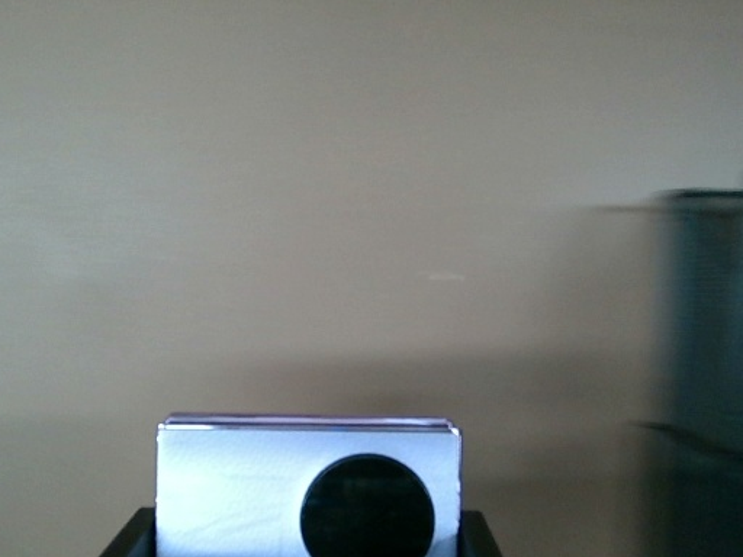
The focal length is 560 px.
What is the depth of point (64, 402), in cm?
28.1
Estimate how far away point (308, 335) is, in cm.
29.6
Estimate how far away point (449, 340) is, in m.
0.307
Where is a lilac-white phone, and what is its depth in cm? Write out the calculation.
Pixel: (308, 534)
Edges: (157, 543), (456, 547)
Span in pixels = √((456 − 157)² + (547 − 543)²) = 299 px
Real span ≈ 7.2 cm
Distance from the camera = focal length × real span ÷ span in pixels = 560 × 7.2 ÷ 299 = 13.5 cm
